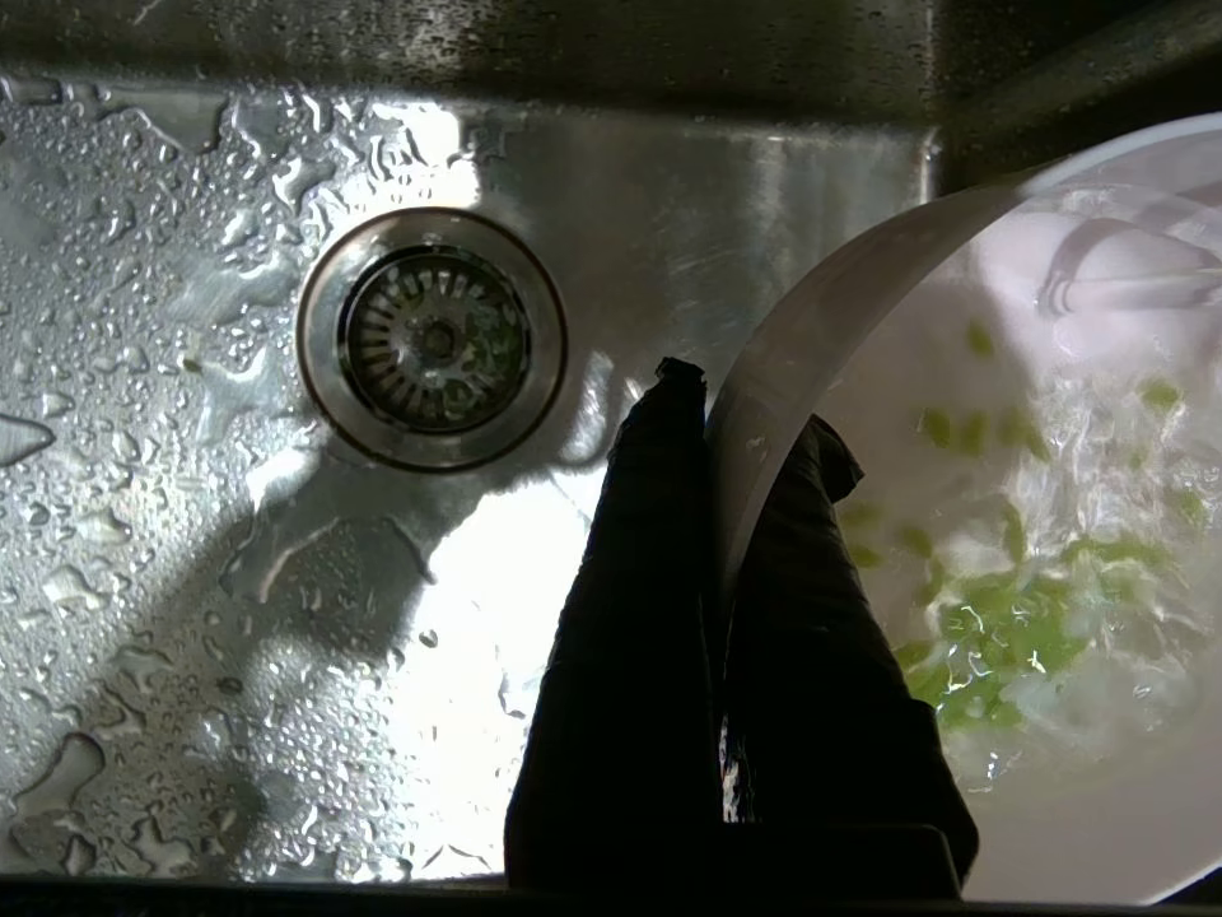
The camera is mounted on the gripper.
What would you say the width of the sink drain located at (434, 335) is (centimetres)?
11.5 cm
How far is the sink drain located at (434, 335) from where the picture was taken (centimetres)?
37.0 cm
